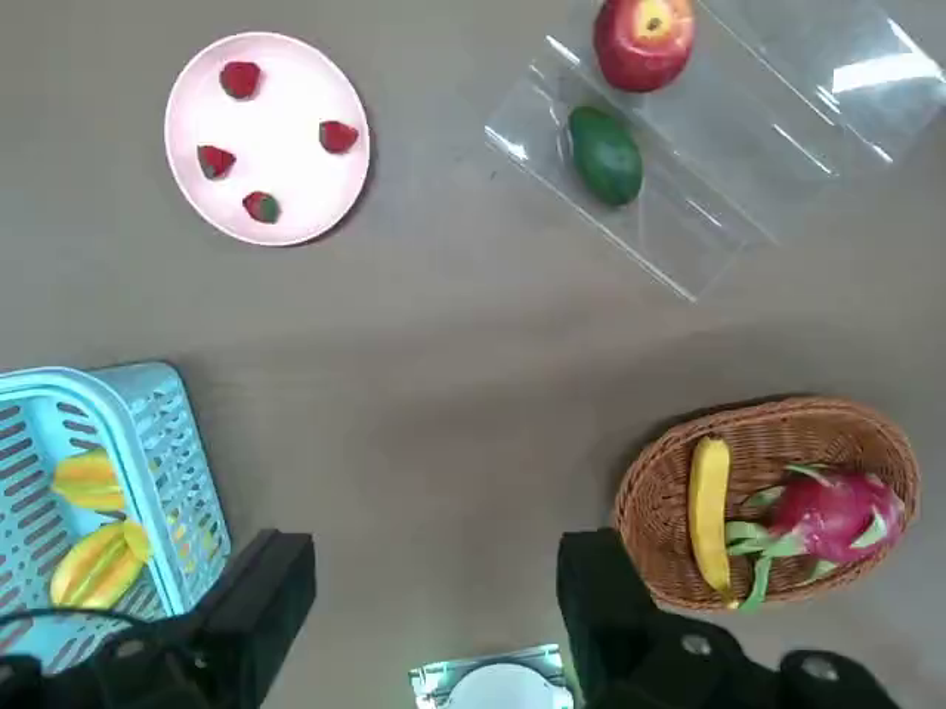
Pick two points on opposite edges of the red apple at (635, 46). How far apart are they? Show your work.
Physical size ~ 7.2 cm
Opposite edges: (594, 46), (692, 46)
Apparent size = 692 - 594 = 98 px
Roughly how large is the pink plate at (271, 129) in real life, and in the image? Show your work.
Physical size ~ 19.7 cm
Opposite edges: (197, 208), (337, 68)
Apparent size = sqrt((337 - 197)**2 + (208 - 68)**2) = 198 px
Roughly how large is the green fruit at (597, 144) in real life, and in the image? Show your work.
Physical size ~ 9.8 cm
Opposite edges: (574, 109), (633, 198)
Apparent size = sqrt((633 - 574)**2 + (198 - 109)**2) = 107 px
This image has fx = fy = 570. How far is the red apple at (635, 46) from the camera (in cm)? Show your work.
Distance = focal length * physical size / apparent size = 570 * 7.2 / 98 = 41.9 cm
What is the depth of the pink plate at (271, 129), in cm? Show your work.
Distance = focal length * physical size / apparent size = 570 * 19.7 / 198 = 56.7 cm
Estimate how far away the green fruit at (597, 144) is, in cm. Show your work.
Distance = focal length * physical size / apparent size = 570 * 9.8 / 107 = 52.2 cm
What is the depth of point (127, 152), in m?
0.574
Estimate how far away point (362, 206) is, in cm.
59.7
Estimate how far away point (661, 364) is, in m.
0.653
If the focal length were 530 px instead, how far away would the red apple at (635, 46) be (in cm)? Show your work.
Distance = focal length * physical size / apparent size = 530 * 7.2 / 98 = 38.9 cm
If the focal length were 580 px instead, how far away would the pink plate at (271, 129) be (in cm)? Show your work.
Distance = focal length * physical size / apparent size = 580 * 19.7 / 198 = 57.7 cm
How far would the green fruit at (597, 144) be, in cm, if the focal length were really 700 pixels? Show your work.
Distance = focal length * physical size / apparent size = 700 * 9.8 / 107 = 64.1 cm
